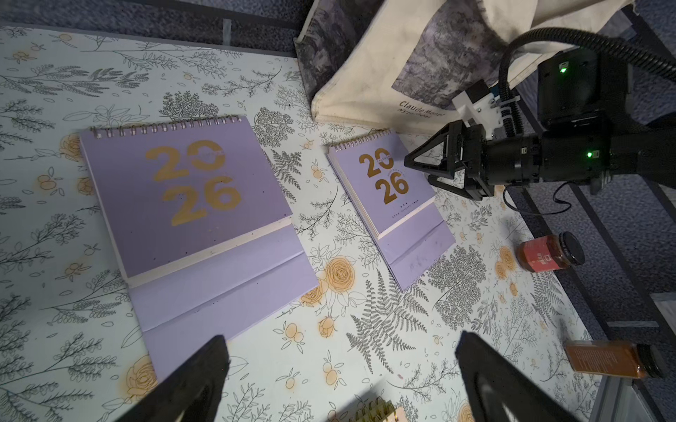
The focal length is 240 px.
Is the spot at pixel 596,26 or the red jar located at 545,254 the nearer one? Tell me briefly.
Should be the spot at pixel 596,26.

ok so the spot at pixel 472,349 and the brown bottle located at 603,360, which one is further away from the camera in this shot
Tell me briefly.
Probably the brown bottle located at 603,360.

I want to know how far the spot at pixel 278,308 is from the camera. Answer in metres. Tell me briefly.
Maybe 0.245m.

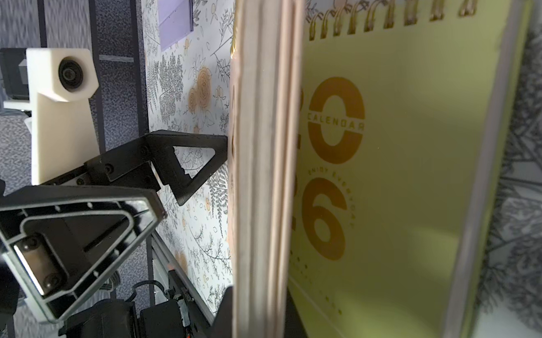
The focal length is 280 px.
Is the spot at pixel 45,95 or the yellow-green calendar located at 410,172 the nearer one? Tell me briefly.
Should be the yellow-green calendar located at 410,172.

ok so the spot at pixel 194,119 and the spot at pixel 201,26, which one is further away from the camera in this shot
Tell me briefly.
Probably the spot at pixel 194,119.

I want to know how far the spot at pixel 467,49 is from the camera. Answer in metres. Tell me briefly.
Maybe 0.085m.

